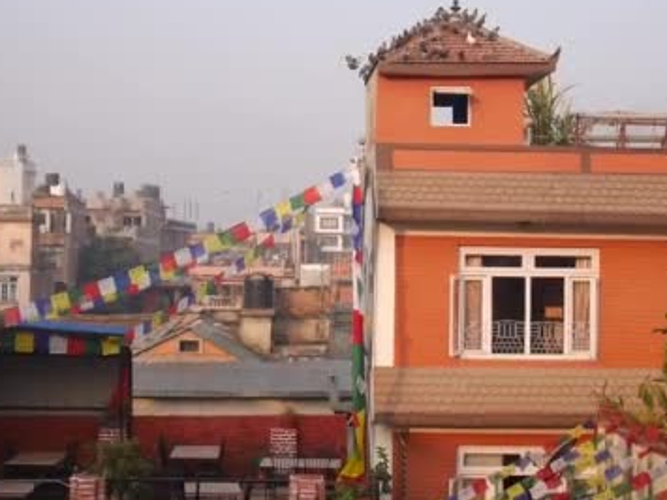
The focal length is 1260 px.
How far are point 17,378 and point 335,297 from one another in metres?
36.0

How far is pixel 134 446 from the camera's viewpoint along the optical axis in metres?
19.8

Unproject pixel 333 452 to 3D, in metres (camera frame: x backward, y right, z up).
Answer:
(-23.65, 0.00, -3.78)

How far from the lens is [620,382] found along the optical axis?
17191mm

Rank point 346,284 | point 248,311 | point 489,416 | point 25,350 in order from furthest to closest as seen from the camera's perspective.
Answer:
point 346,284, point 248,311, point 25,350, point 489,416

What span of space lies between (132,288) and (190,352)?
22851 millimetres

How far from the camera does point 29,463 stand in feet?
68.6

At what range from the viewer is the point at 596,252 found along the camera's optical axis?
686 inches

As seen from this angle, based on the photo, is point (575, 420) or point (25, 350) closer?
point (575, 420)

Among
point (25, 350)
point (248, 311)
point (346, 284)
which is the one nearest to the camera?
point (25, 350)

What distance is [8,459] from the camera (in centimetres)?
2226

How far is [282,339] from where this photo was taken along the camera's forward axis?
55.4 meters

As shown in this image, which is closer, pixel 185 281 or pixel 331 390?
pixel 331 390

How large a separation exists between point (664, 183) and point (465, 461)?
473 cm

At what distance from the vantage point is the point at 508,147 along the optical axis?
1757 cm

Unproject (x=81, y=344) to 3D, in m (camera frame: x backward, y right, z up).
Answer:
(-21.45, -4.25, -1.60)

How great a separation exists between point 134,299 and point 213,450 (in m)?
49.3

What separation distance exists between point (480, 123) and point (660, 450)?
7201mm

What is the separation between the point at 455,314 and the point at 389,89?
3624 mm

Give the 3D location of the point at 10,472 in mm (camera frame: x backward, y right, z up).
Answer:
(-21062, -5342, -3682)

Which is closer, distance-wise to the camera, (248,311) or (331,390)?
(331,390)

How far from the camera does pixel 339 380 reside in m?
26.6

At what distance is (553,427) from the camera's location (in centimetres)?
1688
